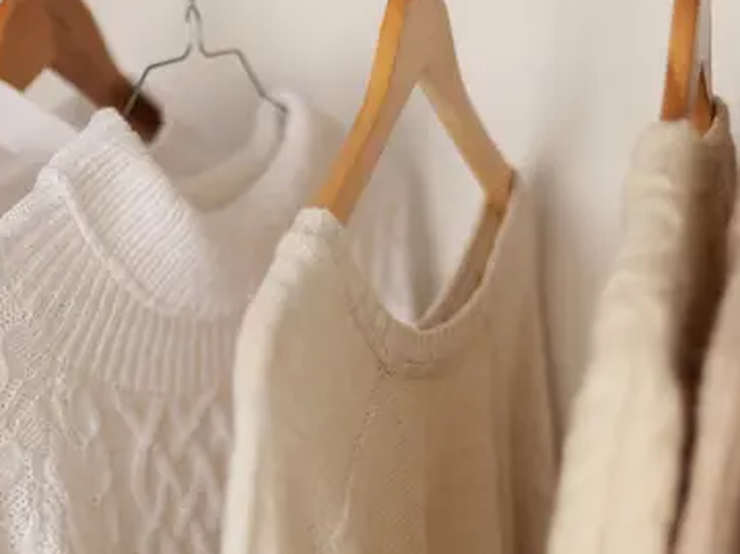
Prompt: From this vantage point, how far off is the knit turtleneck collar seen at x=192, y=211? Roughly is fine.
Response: It's 154 centimetres away.

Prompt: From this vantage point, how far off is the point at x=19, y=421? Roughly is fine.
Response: It's 148 centimetres away.

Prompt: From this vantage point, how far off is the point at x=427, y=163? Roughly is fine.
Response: It's 179 centimetres away.

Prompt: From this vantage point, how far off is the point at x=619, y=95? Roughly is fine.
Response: It's 172 centimetres away.

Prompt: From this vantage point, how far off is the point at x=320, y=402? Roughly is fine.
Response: It's 142 centimetres away.

